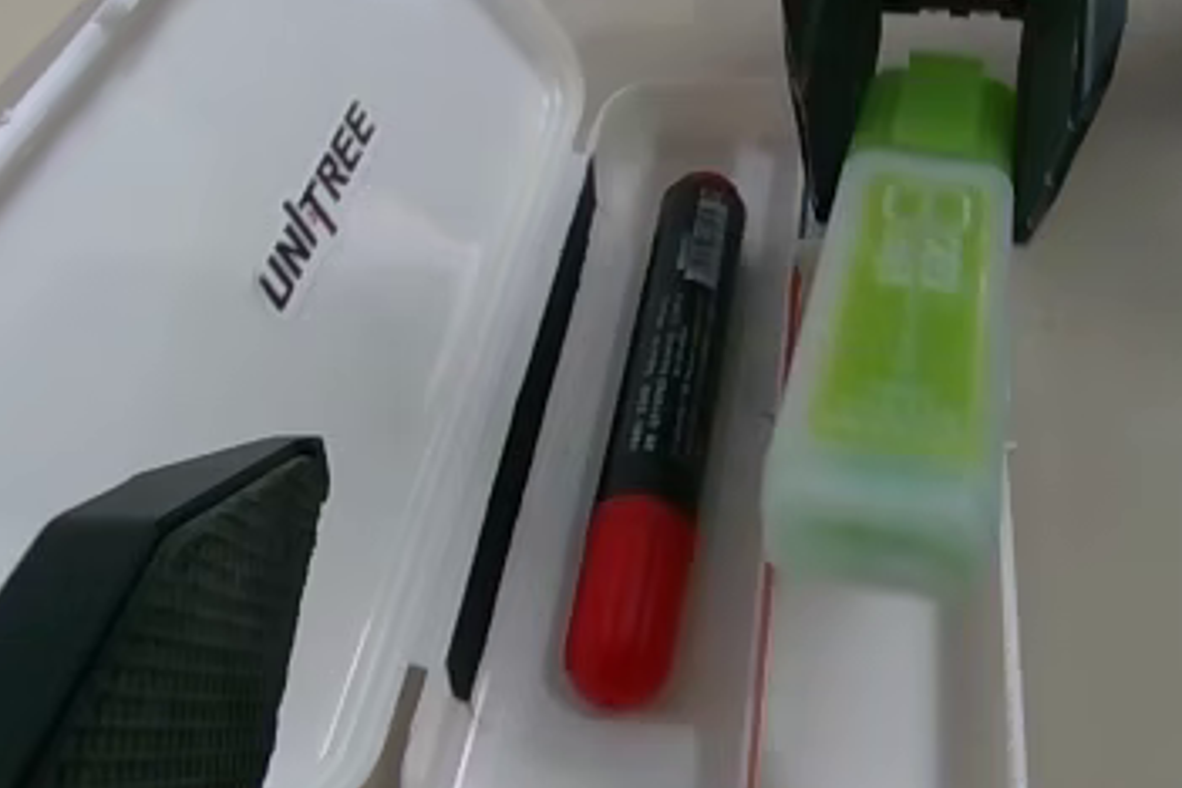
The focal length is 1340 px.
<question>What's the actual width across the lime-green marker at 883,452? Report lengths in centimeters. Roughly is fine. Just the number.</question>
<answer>3</answer>
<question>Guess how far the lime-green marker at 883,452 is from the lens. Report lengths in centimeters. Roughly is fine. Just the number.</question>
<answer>16</answer>
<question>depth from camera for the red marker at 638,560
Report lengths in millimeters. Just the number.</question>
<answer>214</answer>
